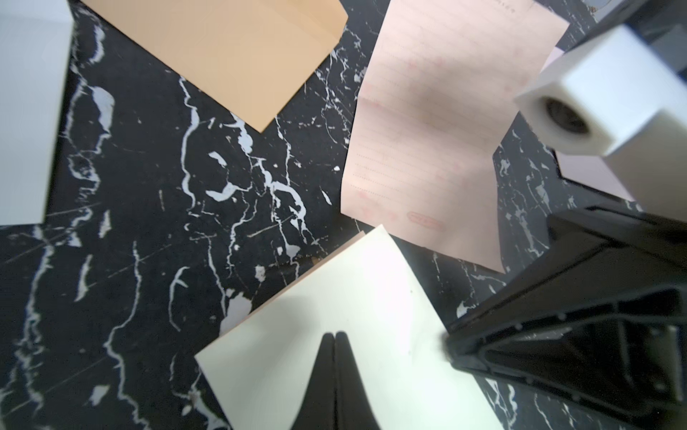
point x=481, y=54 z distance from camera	18.3 cm
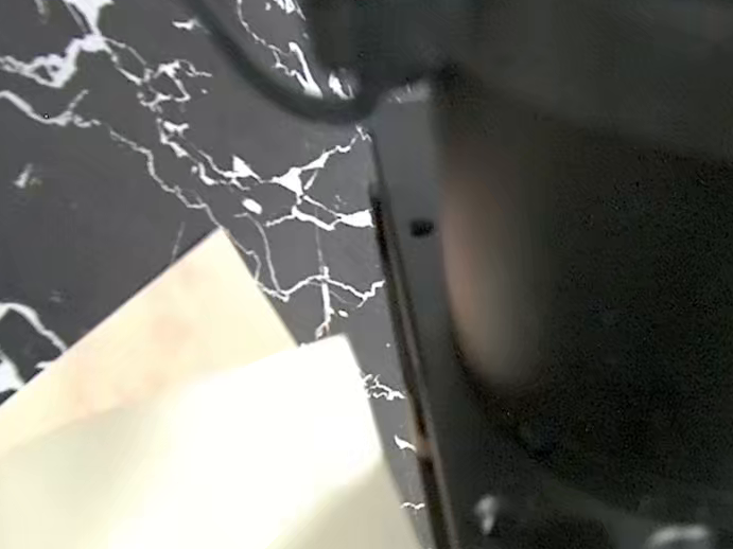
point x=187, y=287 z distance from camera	19.1 cm
